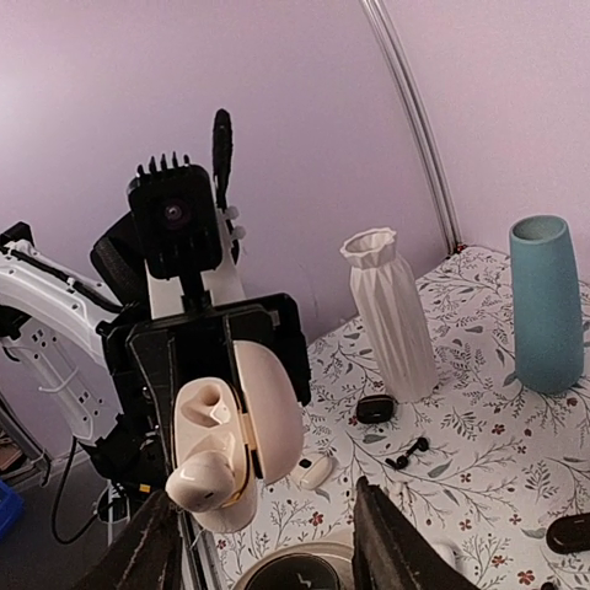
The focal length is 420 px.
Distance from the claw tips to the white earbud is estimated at 0.017 m.
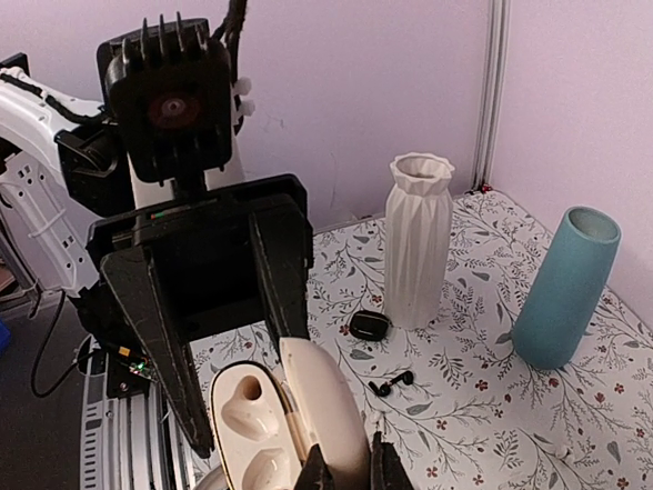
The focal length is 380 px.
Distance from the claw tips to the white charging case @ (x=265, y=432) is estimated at 0.026 m.
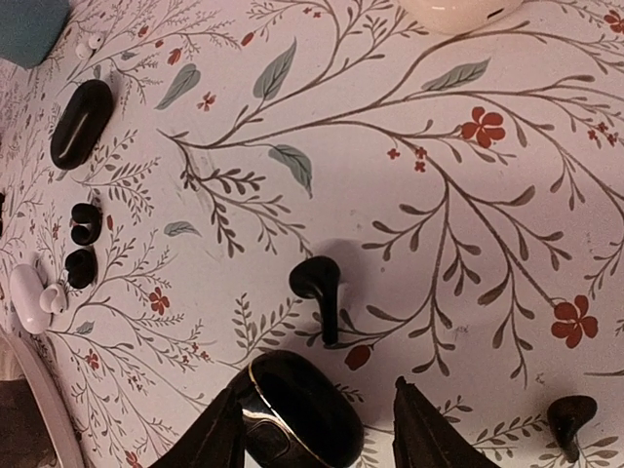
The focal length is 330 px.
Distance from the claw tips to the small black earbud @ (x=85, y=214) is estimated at 0.171 m.
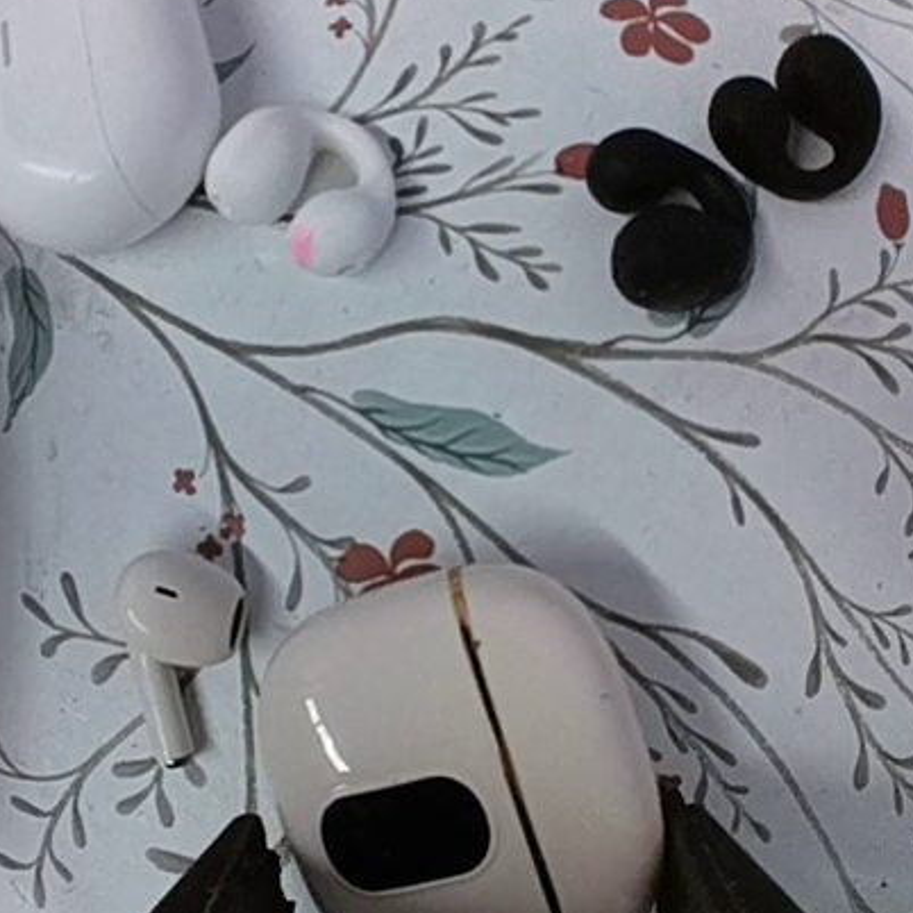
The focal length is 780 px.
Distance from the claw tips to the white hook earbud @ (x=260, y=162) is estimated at 0.095 m.
